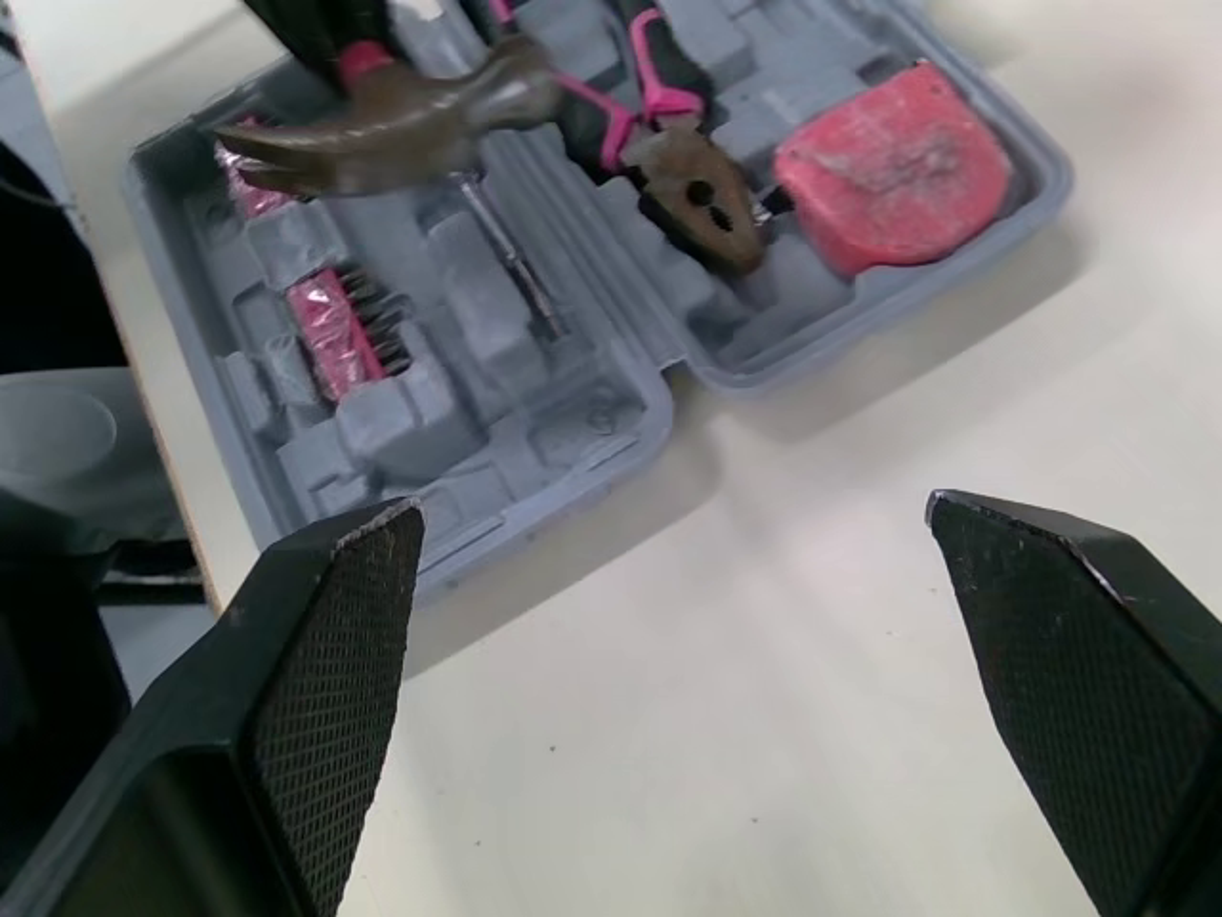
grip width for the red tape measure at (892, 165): 0.058 m.
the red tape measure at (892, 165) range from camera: 0.208 m.
